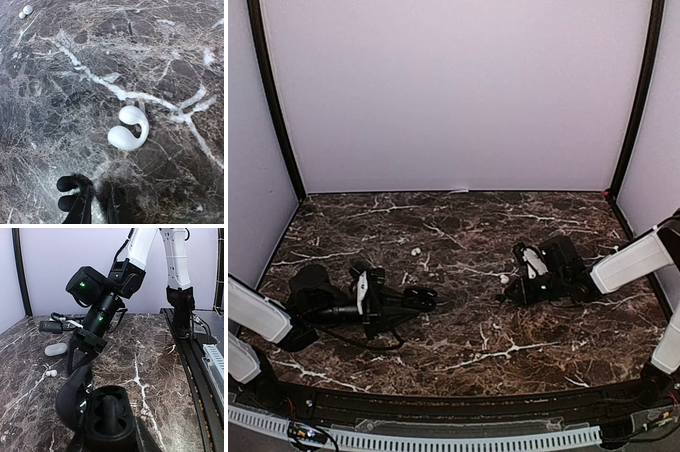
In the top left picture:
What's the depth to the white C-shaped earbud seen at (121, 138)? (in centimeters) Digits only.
9.3
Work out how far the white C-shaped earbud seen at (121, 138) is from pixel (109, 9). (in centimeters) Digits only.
13.0
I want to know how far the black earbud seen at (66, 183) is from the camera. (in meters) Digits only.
0.106
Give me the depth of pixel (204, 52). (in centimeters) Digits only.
9.9
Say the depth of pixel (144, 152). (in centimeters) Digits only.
9.7
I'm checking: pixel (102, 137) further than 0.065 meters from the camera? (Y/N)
Y
